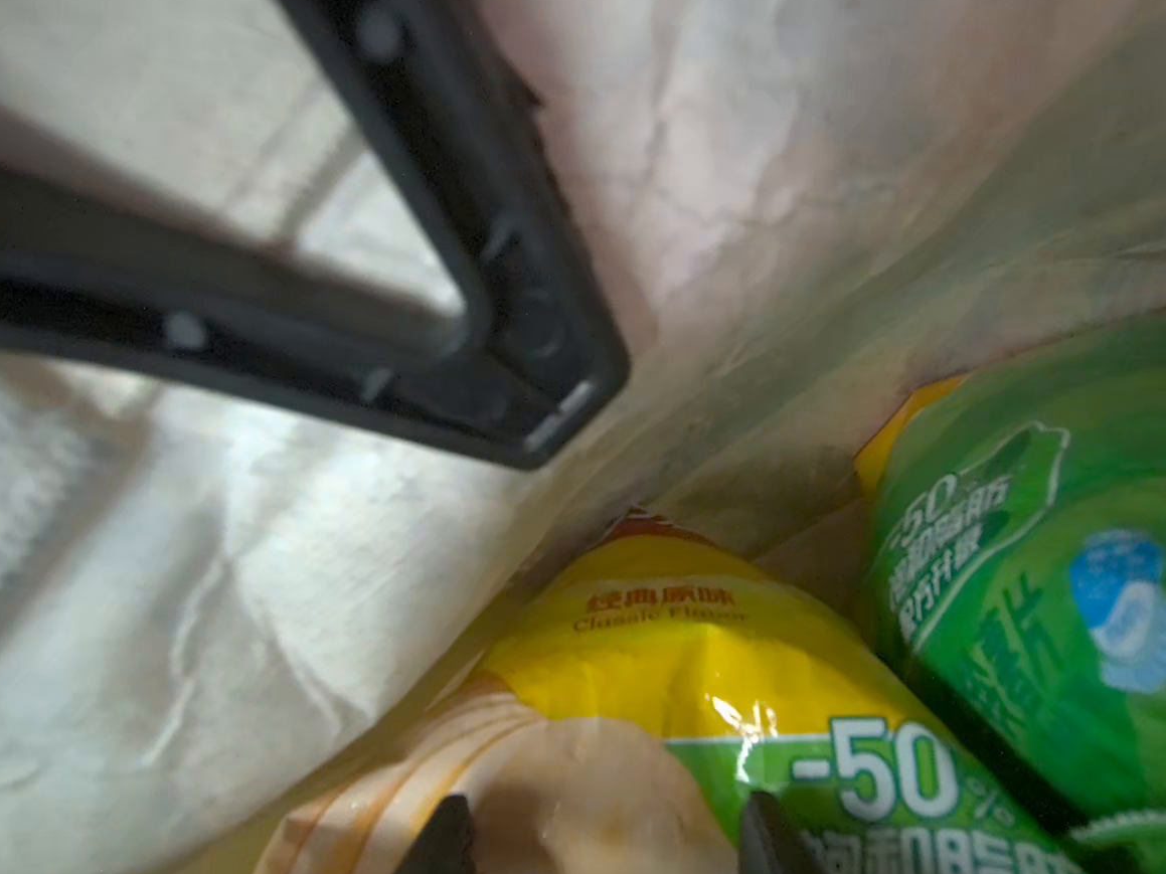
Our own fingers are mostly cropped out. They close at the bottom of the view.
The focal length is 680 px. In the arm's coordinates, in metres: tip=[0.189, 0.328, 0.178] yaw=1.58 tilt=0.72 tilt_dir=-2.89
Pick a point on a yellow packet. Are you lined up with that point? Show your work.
Yellow packet: at (697, 670)
Spot straight below the gripper: (600, 838)
Gap right in the image ≈ 0.014 m
Gap up in the image ≈ 0.021 m
Image right, in the arm's axes = (cos(yaw), sin(yaw)) = (cos(1.58), sin(1.58)) = (-0.009, 1.000)
Image up, in the arm's axes = (-sin(yaw), cos(yaw)) = (-1.000, -0.009)
Move = gap right * image right + gap up * image up = 0.014 * (-0.009, 1.000) + 0.021 * (-1.000, -0.009) = (-0.021, 0.014) m
Goal = tip + move = (0.189, 0.328) + (-0.021, 0.014) = (0.168, 0.342) m
Length of the move = sqrt((-0.021)^2 + 0.014^2) = 0.025 m
Lined up (within 0.02 m)? 0.025 >= 0.02, so no
